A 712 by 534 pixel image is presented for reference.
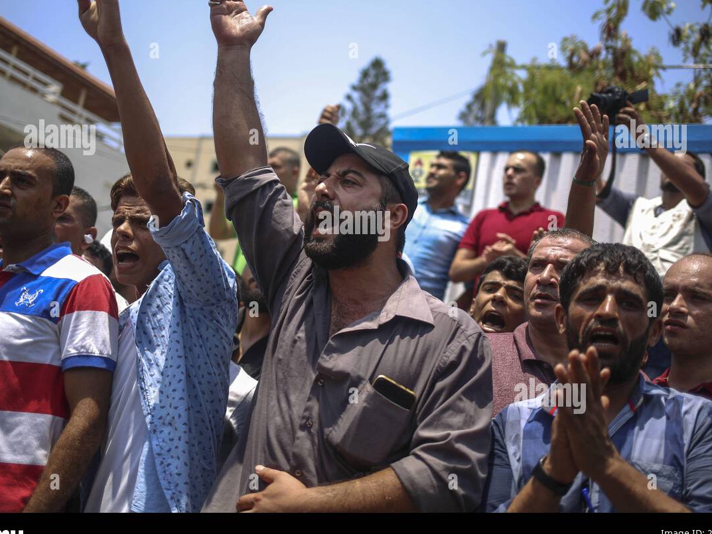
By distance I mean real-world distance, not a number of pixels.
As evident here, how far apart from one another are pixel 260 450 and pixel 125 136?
1.22 m

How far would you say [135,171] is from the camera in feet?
8.77

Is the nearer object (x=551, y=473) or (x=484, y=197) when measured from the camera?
(x=551, y=473)

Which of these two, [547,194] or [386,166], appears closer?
[386,166]

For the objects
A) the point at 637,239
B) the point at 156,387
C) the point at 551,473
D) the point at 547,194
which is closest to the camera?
the point at 551,473

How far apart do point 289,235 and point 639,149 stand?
4666 millimetres

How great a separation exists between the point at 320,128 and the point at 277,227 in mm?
439

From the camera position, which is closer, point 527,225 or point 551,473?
point 551,473

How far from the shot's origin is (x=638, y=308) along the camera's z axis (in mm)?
2622

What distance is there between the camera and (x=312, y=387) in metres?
2.58

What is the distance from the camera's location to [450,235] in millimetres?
5811

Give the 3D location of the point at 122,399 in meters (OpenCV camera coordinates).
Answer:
(-0.89, 0.50, 2.81)

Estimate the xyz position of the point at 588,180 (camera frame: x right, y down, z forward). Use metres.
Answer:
(1.20, -0.45, 3.81)

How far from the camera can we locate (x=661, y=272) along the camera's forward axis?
514 centimetres

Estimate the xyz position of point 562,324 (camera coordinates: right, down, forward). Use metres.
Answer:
(0.78, 0.22, 2.80)

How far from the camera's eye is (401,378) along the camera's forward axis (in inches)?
98.8

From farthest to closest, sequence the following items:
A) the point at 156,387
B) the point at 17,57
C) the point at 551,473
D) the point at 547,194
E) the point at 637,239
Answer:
1. the point at 17,57
2. the point at 547,194
3. the point at 637,239
4. the point at 156,387
5. the point at 551,473

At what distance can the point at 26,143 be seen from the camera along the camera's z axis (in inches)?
141

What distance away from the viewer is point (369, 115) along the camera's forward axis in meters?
44.0

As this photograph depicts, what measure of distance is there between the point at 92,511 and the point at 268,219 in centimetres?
127

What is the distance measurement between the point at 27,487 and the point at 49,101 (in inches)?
701

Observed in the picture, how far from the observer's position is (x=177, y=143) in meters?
41.7
